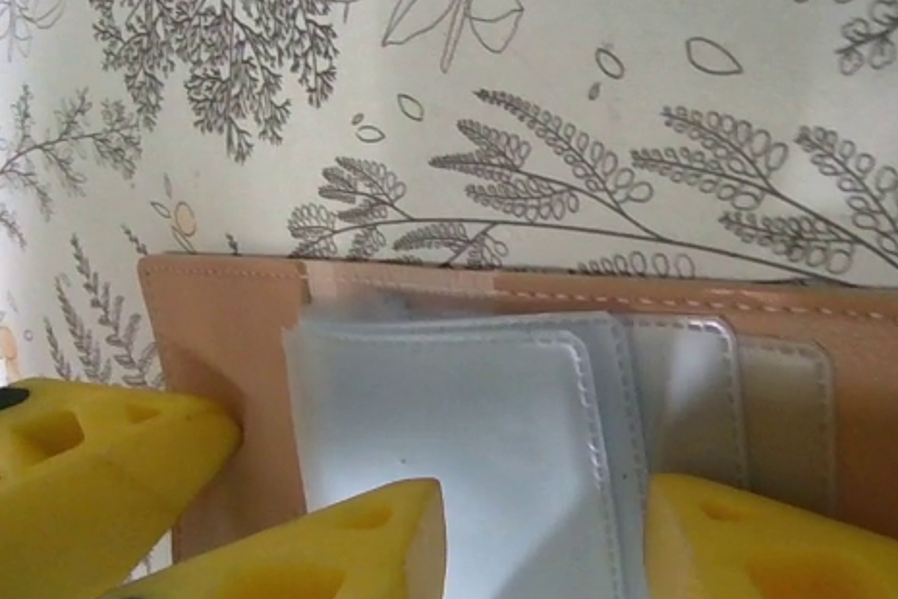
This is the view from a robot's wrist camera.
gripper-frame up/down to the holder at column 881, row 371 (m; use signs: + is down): -0.024
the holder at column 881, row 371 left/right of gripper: right
